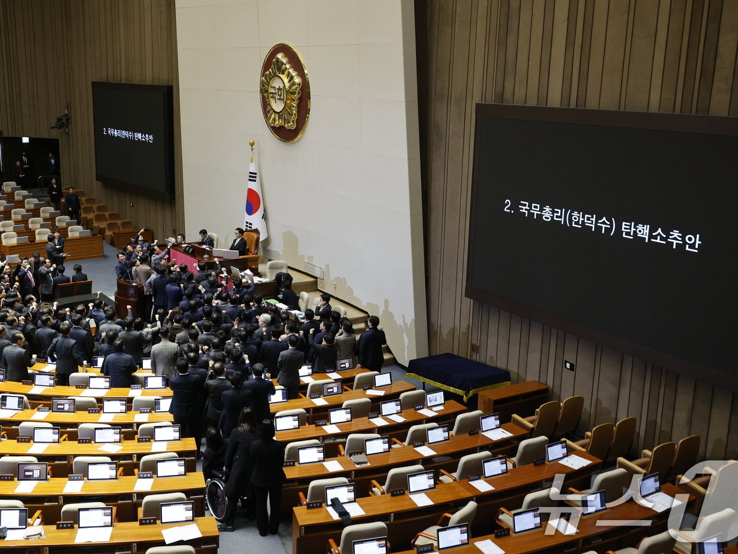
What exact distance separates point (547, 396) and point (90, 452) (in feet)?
19.3

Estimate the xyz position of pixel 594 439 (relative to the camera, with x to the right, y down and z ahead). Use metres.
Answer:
(2.48, 1.78, 8.52)

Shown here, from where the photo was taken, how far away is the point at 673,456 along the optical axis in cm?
810

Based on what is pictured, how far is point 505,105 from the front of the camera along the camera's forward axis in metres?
10.2

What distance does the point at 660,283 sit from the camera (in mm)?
8527

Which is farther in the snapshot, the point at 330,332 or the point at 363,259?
the point at 363,259

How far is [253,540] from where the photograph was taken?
729cm

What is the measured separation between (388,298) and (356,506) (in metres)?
6.17

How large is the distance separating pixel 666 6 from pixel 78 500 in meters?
7.78

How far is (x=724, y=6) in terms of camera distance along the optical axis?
7.84 meters

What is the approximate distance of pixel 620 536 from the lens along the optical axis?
21.9 ft

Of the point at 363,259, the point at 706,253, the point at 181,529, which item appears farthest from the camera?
the point at 363,259

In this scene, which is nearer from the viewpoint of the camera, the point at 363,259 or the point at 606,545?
the point at 606,545

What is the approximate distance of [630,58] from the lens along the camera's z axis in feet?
28.9

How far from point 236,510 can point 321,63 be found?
8323mm

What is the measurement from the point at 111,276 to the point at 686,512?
13559mm

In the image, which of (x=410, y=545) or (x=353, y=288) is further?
(x=353, y=288)

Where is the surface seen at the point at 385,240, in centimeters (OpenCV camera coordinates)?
(27, -59, 1248)

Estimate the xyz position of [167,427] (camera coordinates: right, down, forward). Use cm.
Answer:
(-206, 154, 788)

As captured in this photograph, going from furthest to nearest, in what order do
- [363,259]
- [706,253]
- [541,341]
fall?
[363,259], [541,341], [706,253]

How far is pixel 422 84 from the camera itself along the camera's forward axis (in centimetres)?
1197

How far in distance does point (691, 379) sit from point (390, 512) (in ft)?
13.1

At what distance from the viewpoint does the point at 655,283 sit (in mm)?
8581
